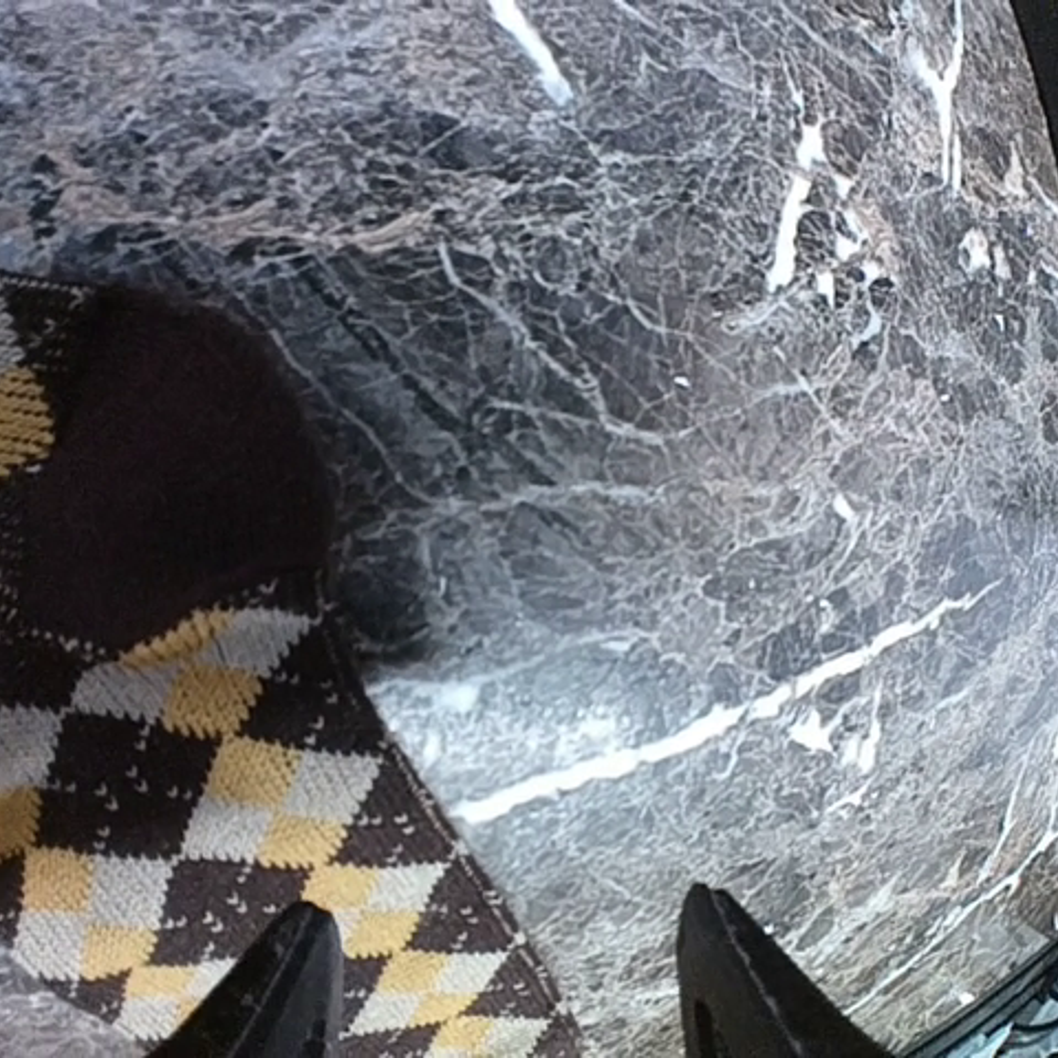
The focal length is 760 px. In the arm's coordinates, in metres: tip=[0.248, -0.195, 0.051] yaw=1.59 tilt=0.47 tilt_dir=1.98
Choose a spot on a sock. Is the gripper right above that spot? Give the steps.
Sock: at (87, 706)
Going straight down, the gripper lands at: (422, 809)
Error right in the picture ≈ -0.049 m
Error up in the picture ≈ 0.029 m
Picture right, in the arm's axes = (cos(yaw), sin(yaw)) = (cos(1.59), sin(1.59)) = (-0.019, 1.000)
Picture up, in the arm's axes = (-sin(yaw), cos(yaw)) = (-1.000, -0.019)
Move = error right × picture right + error up × picture up = -0.049 × (-0.019, 1.000) + 0.029 × (-1.000, -0.019) = (-0.028, -0.050) m
Goal = tip + move = (0.248, -0.195) + (-0.028, -0.050) = (0.220, -0.245) m
Distance to move = √((-0.028)² + (-0.050)²) = 0.057 m
Lined up (within 0.02 m)? 0.057 ≥ 0.02, so no
